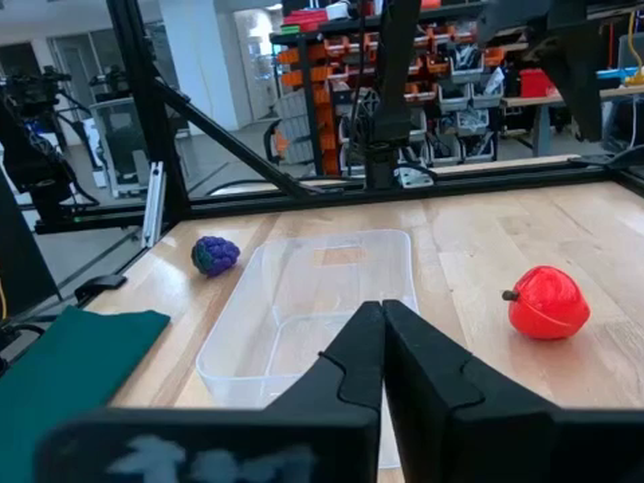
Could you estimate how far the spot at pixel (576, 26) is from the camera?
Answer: 26.5 centimetres
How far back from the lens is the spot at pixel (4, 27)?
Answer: 391.4 centimetres
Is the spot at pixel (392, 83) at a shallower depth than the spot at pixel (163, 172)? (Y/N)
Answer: Y
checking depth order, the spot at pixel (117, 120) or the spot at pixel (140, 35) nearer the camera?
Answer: The spot at pixel (140, 35)
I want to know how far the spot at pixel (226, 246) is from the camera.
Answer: 53.9 centimetres
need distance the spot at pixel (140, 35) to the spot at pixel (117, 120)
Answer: 281.3 centimetres
